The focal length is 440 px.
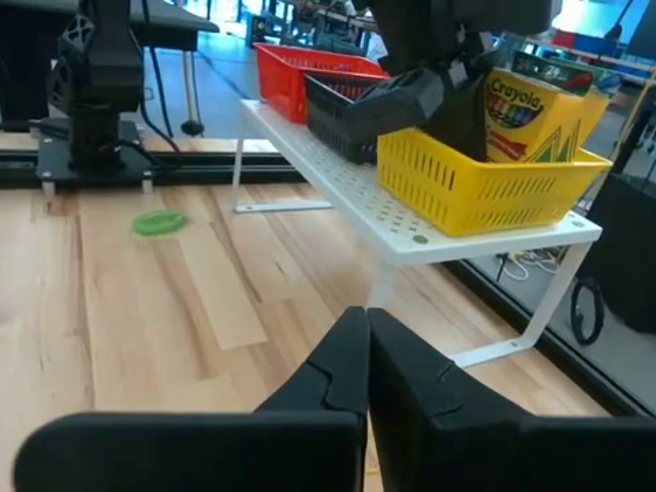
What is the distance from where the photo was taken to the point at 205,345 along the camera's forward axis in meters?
0.36

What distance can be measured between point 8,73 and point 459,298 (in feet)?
3.01

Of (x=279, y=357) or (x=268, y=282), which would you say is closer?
(x=279, y=357)

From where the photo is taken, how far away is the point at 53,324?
1.138ft

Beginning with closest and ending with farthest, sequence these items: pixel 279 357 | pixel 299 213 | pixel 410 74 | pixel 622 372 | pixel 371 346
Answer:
1. pixel 371 346
2. pixel 410 74
3. pixel 279 357
4. pixel 299 213
5. pixel 622 372

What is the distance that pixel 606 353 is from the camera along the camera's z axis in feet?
6.18

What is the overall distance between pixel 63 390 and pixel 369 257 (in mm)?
337

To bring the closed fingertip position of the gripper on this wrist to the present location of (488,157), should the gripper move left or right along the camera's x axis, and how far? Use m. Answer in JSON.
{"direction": "right", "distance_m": 0.110}

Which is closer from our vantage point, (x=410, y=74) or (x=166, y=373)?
(x=410, y=74)

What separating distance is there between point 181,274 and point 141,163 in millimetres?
216

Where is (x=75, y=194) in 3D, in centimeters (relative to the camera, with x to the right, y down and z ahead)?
(-29.8, -6.1, 52.2)

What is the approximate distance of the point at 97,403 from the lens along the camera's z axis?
0.967ft

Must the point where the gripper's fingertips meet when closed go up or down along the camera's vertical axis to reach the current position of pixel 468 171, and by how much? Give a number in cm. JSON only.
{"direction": "up", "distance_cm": 6.4}

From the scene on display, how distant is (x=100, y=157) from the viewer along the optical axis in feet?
1.77

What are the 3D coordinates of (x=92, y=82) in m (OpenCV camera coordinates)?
(-0.248, -0.172, 0.464)

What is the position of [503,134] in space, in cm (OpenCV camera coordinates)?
(12.8, -8.1, 32.1)

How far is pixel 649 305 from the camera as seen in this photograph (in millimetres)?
1993

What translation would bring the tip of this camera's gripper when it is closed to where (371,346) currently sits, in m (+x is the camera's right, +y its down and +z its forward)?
(-0.003, 0.000, -0.025)

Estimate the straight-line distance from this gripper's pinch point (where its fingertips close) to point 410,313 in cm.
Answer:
35.1

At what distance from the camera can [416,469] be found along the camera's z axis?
2.44 inches

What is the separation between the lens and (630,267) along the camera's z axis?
207.5cm

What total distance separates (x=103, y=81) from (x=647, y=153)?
10.925 ft

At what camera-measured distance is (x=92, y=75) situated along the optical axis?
461 millimetres

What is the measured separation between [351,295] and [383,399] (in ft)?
1.24

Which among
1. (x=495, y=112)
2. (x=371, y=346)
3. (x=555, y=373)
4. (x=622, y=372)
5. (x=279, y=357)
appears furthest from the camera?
(x=622, y=372)

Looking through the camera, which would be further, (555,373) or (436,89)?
(555,373)

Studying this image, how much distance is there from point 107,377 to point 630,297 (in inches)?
93.74
